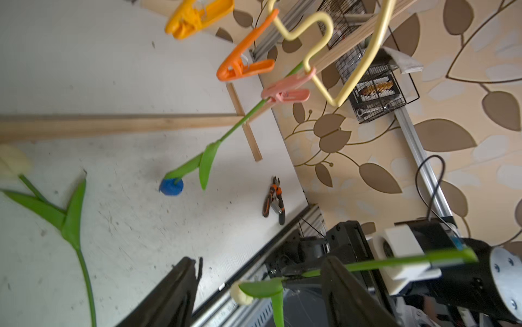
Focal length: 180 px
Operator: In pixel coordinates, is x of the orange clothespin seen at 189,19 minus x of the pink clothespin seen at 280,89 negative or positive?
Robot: Negative
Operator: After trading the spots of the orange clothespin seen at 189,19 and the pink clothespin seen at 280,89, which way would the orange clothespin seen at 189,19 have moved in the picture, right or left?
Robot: Right
